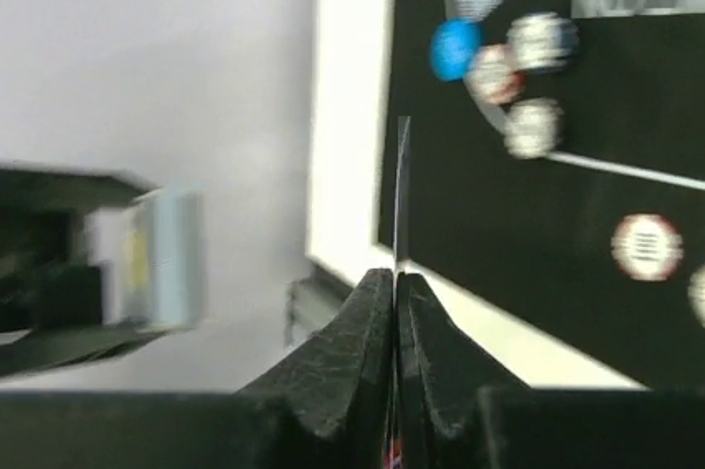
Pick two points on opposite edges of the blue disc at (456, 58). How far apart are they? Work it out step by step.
Real size ≈ 4.9 cm
Edge pixels: (456, 20), (456, 80)
Size in the image = 80 − 20 = 60 px
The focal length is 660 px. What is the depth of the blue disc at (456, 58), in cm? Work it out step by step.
Distance = focal length × real size / size in the image = 660 × 4.9 / 60 = 53.9 cm
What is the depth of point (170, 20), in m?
0.741
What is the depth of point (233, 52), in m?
0.783
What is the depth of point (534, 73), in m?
0.472
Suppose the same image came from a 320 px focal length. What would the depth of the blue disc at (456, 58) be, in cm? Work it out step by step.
Distance = focal length × real size / size in the image = 320 × 4.9 / 60 = 26.1 cm
